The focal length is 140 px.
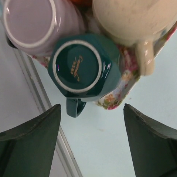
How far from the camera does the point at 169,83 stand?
214mm

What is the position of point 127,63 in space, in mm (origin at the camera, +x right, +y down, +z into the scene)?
(62, -40, 225)

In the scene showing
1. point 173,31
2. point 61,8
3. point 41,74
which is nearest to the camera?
point 61,8

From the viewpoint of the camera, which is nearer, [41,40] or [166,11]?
[166,11]

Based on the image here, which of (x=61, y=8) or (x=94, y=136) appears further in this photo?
(x=94, y=136)

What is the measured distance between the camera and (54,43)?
0.179 meters

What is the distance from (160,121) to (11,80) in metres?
0.300

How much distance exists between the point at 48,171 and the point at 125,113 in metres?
0.083

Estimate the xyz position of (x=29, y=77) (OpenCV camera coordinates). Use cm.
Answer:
(-13.7, -2.5, 33.8)

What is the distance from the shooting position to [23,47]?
0.176 metres

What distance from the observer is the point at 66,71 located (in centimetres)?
13.7

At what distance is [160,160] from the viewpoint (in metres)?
0.066

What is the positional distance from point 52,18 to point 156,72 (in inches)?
6.42

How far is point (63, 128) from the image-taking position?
11.00 inches

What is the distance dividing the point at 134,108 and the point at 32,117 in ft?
0.870

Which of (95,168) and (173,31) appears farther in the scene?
(95,168)

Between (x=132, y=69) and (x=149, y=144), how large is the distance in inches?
6.37

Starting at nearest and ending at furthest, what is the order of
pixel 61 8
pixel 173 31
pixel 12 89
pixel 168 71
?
pixel 61 8 < pixel 173 31 < pixel 168 71 < pixel 12 89

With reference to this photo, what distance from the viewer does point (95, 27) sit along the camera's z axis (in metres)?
0.229

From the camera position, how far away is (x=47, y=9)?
16.0cm

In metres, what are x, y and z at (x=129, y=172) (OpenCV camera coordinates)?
(0.075, 0.151, 0.255)

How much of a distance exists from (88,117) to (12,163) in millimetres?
201

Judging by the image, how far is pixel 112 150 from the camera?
257mm
